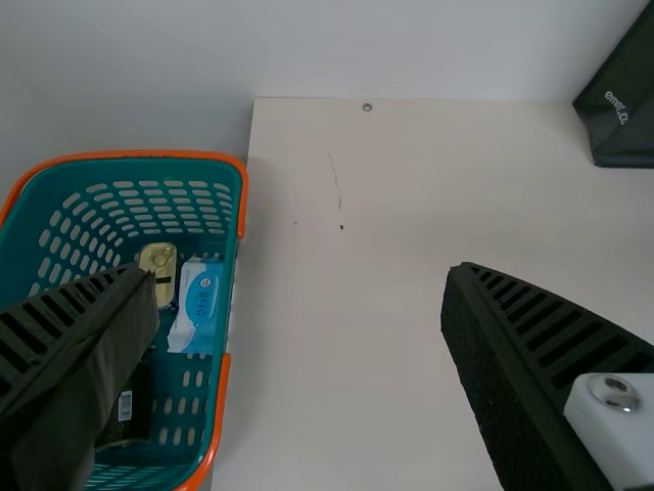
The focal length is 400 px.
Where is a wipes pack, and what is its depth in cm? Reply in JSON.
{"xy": [191, 335], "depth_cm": 53.7}
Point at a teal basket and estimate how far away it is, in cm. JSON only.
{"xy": [85, 215], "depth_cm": 54.5}
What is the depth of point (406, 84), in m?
0.59
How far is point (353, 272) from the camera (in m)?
0.48
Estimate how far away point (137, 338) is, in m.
0.10
